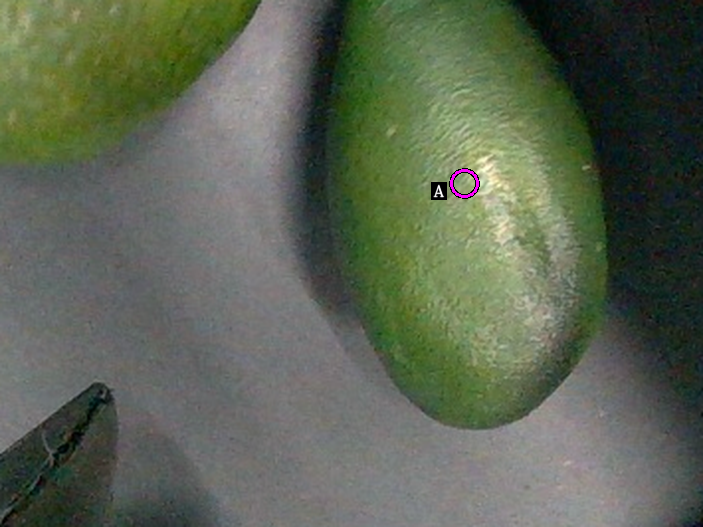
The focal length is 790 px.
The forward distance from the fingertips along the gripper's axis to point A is 4.8 centimetres.
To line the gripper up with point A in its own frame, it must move 1.0 centimetres up.
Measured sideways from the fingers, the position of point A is 0.7 centimetres right.
